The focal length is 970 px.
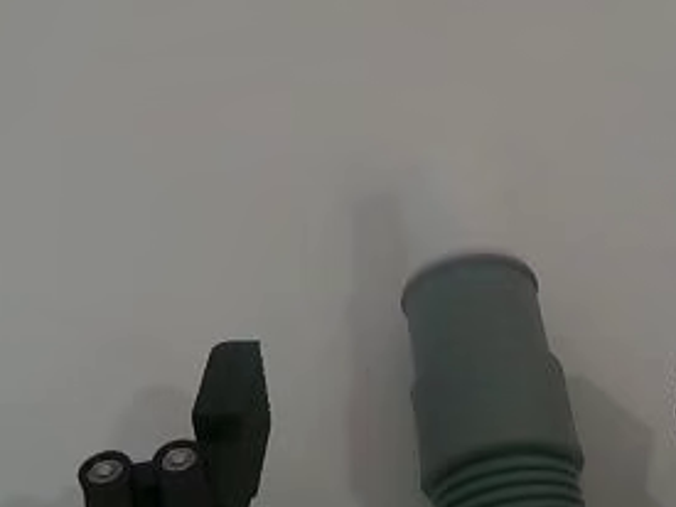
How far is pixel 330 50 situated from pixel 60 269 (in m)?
0.09

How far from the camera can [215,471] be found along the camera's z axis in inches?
5.86

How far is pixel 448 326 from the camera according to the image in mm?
166

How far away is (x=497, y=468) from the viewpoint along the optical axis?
0.15m

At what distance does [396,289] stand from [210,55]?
3.63 inches

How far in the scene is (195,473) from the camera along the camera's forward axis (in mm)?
147

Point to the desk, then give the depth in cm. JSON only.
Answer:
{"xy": [33, 107], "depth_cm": 25.7}

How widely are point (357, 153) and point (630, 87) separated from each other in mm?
71

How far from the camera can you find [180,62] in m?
0.26

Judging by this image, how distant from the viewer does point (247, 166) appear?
0.24 m

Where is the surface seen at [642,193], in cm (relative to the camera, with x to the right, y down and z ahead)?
(7.0, -1.4, 21.7)

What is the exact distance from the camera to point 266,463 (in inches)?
7.46

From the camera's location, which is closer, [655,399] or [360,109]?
[655,399]

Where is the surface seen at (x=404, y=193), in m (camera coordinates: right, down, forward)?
(0.016, -0.014, 0.226)

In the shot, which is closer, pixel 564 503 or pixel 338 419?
pixel 564 503

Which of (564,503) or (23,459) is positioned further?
(23,459)

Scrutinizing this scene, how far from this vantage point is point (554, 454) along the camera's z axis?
14.9cm

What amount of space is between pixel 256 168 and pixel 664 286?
100 millimetres
